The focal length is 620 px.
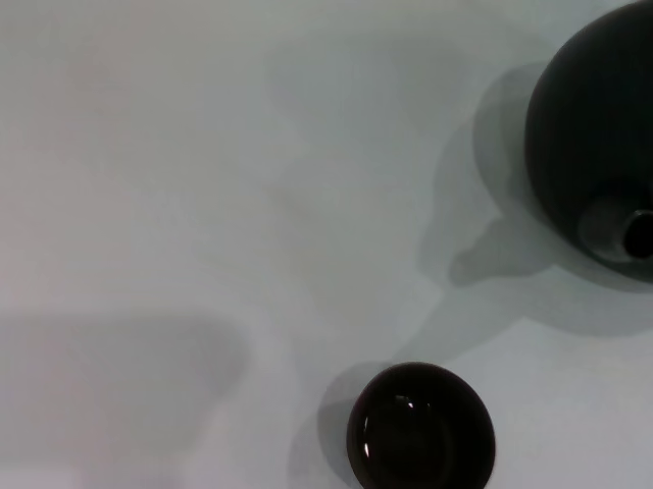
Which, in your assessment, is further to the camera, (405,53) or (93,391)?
(405,53)

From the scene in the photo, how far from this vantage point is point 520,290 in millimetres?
268

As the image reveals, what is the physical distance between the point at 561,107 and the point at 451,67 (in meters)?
0.082

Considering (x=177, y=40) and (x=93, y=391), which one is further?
(x=177, y=40)

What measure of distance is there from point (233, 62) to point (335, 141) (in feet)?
0.200

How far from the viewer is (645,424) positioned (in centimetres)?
25.2

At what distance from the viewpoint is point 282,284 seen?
0.249m

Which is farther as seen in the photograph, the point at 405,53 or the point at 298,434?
the point at 405,53

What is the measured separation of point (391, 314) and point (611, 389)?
95mm

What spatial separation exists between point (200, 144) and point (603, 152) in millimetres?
161

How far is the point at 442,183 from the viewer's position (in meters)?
0.284

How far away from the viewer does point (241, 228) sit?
0.256 meters

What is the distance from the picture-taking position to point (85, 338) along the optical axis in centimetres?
22.7

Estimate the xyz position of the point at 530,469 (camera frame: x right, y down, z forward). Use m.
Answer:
(0.079, 0.083, 0.235)

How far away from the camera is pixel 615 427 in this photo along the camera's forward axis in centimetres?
24.9

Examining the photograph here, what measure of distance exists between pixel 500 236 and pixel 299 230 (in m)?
0.091

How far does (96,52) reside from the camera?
0.279 metres

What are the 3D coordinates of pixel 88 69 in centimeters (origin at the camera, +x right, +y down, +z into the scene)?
(-10.1, -7.8, 27.4)

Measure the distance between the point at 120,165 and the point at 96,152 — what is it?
0.012 m

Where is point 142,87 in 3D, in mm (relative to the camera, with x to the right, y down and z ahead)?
(-78, -71, 276)

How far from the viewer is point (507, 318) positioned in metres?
0.261
